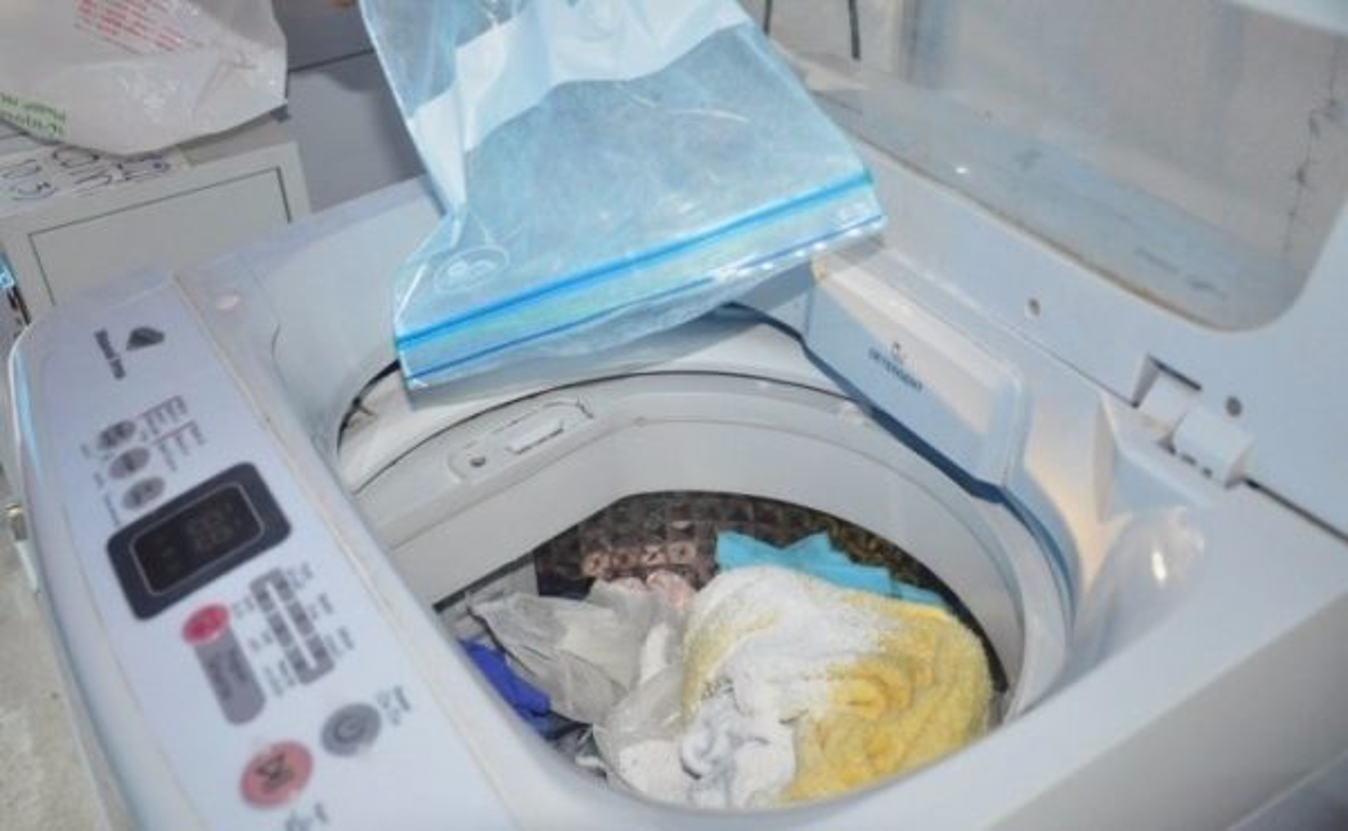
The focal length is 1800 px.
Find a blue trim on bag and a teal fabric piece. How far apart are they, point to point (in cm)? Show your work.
Blue trim on bag: at (627, 304), depth ≈ 89.6 cm
Teal fabric piece: at (818, 564), depth ≈ 107.1 cm
Difference in the image plane ≈ 18.1 cm
Depth difference = 107.1 - 89.6 = 17.5 cm
Straight-line distance = √(difference in the image plane² + depth difference²) = √(18.1² + 17.5²) = 25.2 cm
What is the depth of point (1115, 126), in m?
0.901
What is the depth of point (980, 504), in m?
0.950
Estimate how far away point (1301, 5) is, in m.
0.765
